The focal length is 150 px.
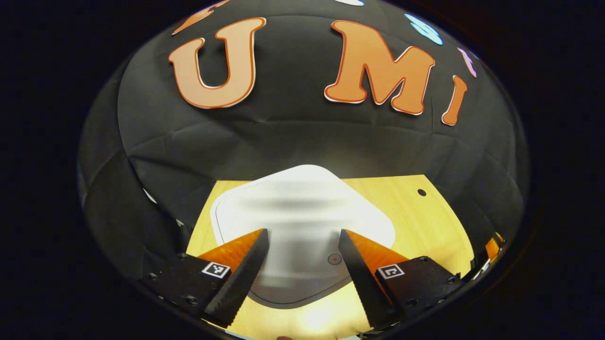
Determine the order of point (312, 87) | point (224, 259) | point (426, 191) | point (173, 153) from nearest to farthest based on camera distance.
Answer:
point (224, 259) → point (312, 87) → point (173, 153) → point (426, 191)

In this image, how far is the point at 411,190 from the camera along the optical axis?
2.044ft

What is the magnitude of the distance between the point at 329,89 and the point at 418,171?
0.699m

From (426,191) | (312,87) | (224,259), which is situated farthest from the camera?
(426,191)

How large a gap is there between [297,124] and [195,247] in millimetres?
573

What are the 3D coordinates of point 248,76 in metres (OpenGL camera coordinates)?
(-0.131, 0.270, -0.276)

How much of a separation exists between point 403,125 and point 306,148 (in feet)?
1.199

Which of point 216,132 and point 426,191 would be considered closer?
point 216,132

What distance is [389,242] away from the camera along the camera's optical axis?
16.5cm

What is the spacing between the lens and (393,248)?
1.287 feet

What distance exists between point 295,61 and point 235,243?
405mm

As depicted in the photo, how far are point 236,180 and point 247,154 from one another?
0.178 m

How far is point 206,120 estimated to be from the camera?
0.370 meters

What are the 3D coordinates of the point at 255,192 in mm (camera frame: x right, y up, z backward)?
(-77, -34, -238)

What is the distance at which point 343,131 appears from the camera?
17.29 inches

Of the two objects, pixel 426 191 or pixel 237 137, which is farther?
pixel 426 191

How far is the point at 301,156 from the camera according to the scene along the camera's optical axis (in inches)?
20.45

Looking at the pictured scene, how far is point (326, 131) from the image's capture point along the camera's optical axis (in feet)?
1.437

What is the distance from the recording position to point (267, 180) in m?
0.263

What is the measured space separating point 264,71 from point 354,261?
423 millimetres

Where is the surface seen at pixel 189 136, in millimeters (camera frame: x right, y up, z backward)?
(-381, 146, -390)

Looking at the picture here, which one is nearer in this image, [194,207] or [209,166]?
[209,166]

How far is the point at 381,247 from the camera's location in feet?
0.344
